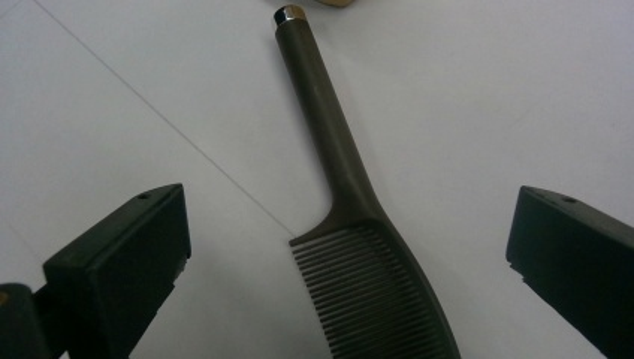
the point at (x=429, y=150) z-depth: 16.4 cm
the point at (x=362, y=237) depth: 14.7 cm
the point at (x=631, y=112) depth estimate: 16.4 cm
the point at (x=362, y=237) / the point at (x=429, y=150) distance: 5.7 cm
